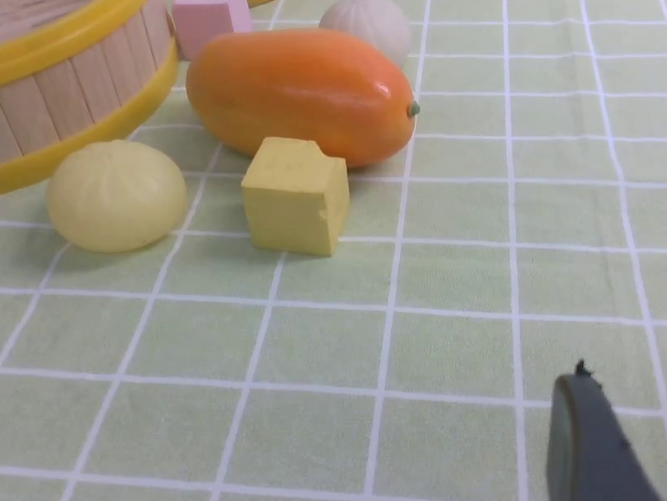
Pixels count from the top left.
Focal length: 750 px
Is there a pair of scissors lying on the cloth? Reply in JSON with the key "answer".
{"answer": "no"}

Could you estimate how far the spot at (543, 285) is from the camera?
~286 mm

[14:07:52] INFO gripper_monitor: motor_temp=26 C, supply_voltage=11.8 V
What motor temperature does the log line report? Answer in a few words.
26 C

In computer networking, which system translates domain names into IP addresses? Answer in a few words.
The Domain Name System (DNS)

Is the spot at (325, 371) nearer the camera than the spot at (274, 56) is?
yes

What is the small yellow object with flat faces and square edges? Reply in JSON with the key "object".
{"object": "block"}

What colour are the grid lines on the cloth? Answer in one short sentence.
The grid lines are white.

